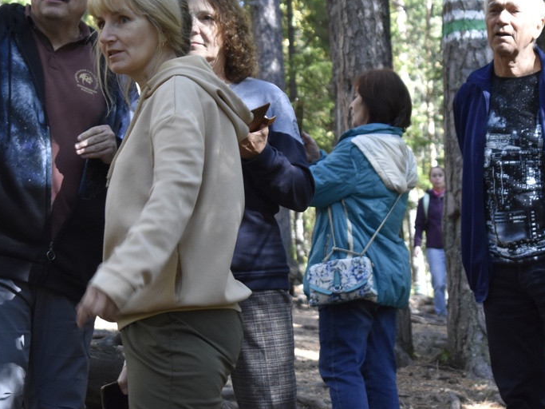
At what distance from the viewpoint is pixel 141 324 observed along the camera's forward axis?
2.93 meters

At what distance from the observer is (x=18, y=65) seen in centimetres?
406

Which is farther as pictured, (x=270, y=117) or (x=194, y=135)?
(x=270, y=117)

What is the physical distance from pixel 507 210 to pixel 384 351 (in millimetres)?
1735

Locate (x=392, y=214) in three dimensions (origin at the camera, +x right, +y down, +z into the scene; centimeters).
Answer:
(74, 6, 606)

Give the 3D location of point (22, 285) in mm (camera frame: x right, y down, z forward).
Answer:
(-987, 320, 3918)

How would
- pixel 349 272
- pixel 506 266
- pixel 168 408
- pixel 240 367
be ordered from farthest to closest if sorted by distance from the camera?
pixel 349 272
pixel 506 266
pixel 240 367
pixel 168 408

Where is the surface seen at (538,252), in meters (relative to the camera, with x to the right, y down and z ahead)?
(1.18, 0.21, 4.41)

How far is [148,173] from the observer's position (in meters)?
2.99

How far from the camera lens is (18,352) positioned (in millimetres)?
3867

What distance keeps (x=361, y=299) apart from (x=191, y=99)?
3089 mm

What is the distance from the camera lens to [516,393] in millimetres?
4537

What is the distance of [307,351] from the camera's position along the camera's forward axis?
1093 centimetres

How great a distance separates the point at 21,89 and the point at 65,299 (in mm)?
876

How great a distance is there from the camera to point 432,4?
48.4 m

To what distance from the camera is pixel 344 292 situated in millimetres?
5724

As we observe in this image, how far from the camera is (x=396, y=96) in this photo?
5.92m

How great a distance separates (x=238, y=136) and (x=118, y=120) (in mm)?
1217

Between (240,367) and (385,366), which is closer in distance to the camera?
(240,367)

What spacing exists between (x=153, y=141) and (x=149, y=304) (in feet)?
1.56

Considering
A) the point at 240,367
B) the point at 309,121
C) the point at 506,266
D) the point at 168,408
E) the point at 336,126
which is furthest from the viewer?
the point at 309,121

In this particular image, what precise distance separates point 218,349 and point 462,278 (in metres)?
6.08

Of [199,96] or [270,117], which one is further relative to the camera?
[270,117]
